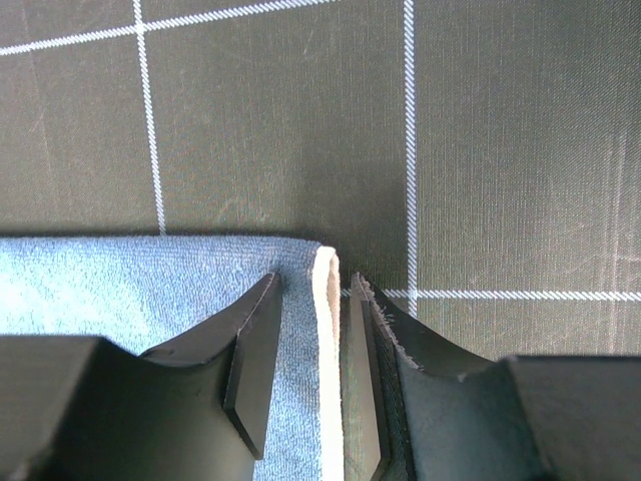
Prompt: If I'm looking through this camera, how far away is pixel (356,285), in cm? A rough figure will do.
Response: 15 cm

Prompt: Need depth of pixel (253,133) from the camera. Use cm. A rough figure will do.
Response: 15 cm

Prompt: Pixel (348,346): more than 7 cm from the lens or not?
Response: yep

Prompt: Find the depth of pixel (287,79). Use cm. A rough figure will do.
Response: 15 cm

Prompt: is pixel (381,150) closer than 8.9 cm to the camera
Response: nope

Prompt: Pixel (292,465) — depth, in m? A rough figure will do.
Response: 0.16 m

